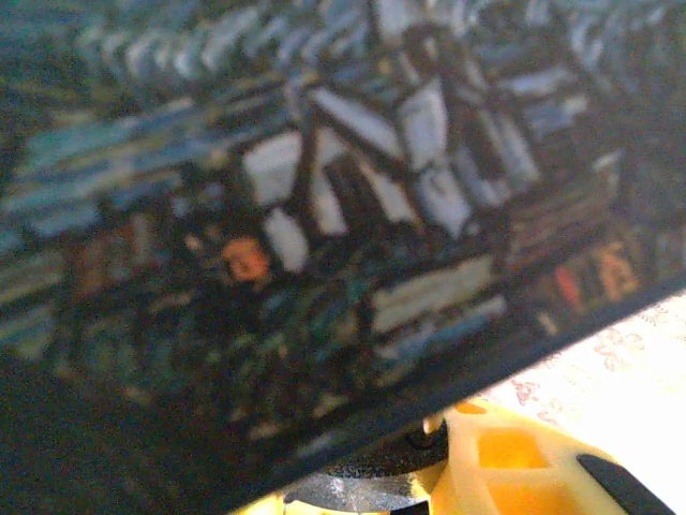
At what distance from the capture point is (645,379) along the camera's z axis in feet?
1.926

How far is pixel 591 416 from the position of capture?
1.997 feet

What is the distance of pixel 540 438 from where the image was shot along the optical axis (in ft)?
0.221

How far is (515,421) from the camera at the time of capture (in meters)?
0.072

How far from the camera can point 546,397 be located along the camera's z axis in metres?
0.665

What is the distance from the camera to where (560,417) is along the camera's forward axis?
63.7 centimetres

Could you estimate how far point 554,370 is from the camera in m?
0.665
